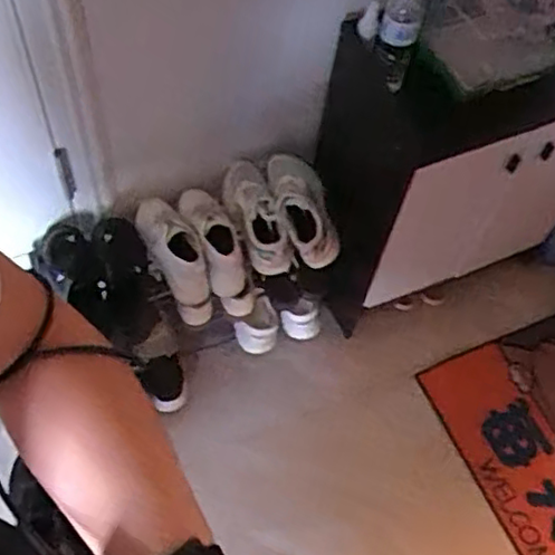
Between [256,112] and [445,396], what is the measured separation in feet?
2.83

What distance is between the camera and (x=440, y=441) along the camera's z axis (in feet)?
5.85

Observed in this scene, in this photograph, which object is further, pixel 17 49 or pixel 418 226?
pixel 418 226

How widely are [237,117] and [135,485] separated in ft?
3.92

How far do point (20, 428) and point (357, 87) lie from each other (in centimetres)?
106.5

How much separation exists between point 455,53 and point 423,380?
2.860 feet

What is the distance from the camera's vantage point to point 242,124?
1574 millimetres

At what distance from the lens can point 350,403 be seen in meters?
1.83

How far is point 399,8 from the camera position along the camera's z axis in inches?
47.10

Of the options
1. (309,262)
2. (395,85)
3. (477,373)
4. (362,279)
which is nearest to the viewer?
(395,85)

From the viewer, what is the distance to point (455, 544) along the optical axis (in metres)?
1.65

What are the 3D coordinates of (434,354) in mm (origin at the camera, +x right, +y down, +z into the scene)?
(415, 203, 1879)

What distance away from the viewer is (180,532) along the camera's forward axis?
1.579 ft

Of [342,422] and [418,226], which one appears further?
[342,422]

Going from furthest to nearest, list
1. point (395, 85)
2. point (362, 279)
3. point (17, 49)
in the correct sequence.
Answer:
point (362, 279), point (395, 85), point (17, 49)

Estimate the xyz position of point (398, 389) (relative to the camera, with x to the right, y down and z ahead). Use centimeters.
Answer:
(31.0, 28.7, 182.6)

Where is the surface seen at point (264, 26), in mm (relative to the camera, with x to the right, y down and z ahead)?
(-26, -493, 1413)

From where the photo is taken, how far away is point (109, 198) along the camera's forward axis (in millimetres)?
1436

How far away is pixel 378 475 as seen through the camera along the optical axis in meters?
1.72

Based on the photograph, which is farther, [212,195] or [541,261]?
[541,261]

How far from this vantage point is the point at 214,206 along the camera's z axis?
1.51 metres

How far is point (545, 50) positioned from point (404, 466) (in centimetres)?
98.9
